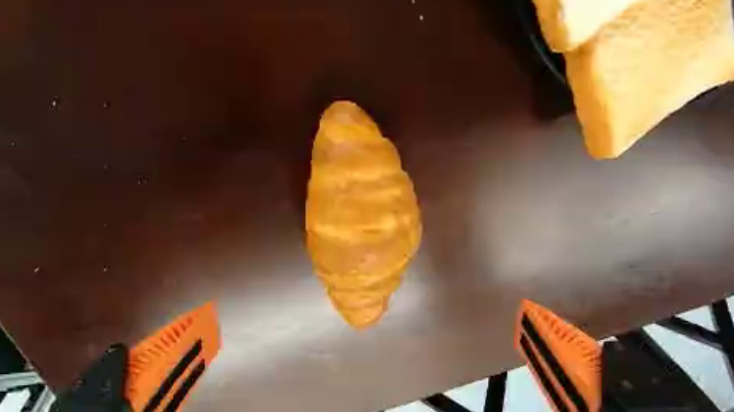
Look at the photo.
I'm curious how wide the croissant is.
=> 63 mm.
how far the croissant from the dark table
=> 142 mm.
